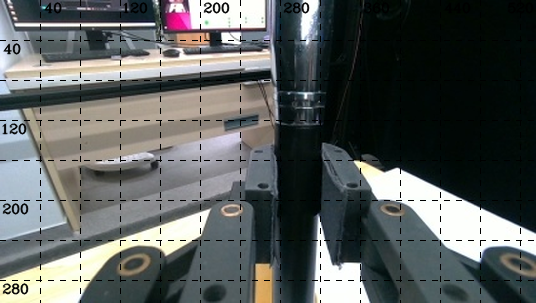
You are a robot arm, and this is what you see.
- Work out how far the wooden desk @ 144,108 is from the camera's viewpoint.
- about 1.25 m
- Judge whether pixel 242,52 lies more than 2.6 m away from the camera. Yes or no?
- no
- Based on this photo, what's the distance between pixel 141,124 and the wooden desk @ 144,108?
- about 0.08 m
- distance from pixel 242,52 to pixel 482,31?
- about 1.07 m
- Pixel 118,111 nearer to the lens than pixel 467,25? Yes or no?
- no
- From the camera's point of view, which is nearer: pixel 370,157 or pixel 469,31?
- pixel 469,31
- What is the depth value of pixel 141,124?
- about 1.28 m
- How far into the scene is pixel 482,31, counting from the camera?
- about 0.98 m
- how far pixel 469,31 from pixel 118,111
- about 1.46 m
